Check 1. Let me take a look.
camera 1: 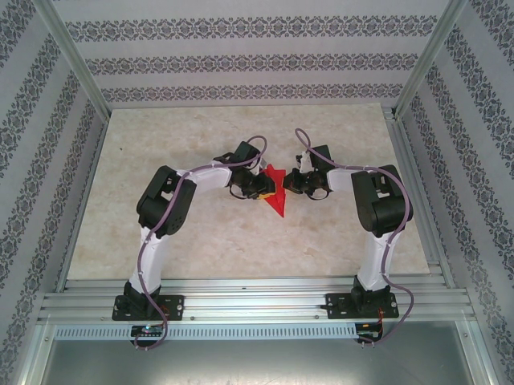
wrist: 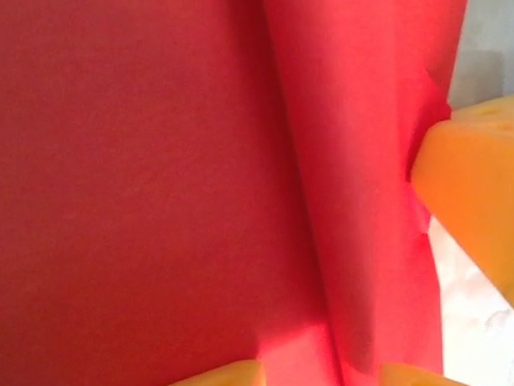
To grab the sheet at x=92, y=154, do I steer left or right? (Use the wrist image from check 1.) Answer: left
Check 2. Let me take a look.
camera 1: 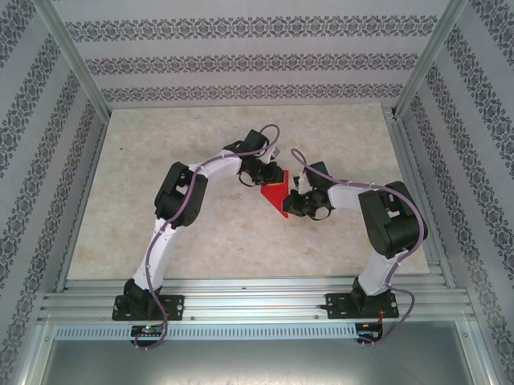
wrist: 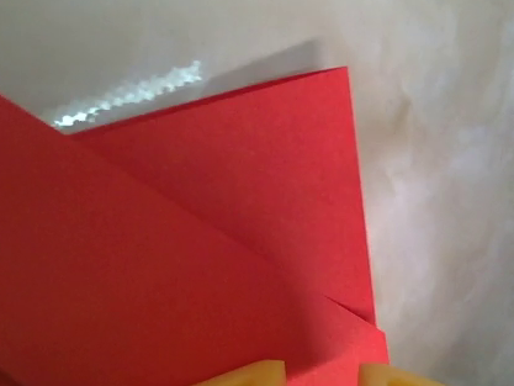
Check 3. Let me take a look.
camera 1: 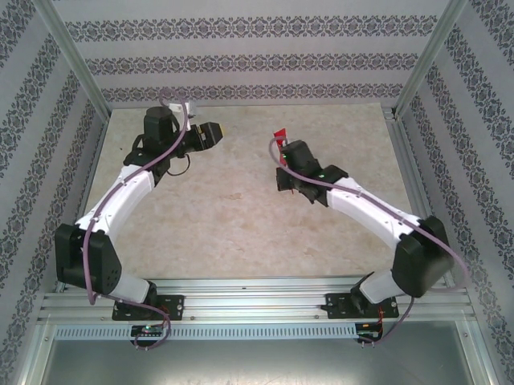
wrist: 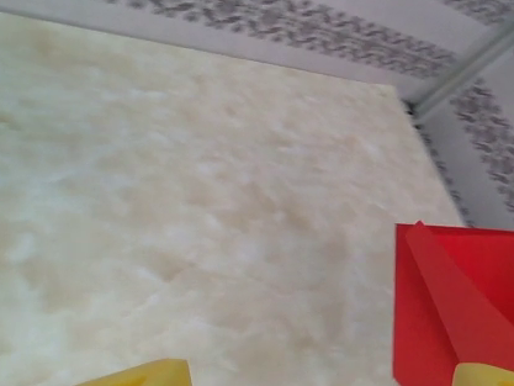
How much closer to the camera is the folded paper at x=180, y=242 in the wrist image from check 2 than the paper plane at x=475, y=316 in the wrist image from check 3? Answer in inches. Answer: 6.8 in
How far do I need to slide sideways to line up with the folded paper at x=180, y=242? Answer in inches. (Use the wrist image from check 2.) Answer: left 0.8 in
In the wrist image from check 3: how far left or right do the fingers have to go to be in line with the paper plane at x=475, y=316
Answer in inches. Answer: right 3.0 in
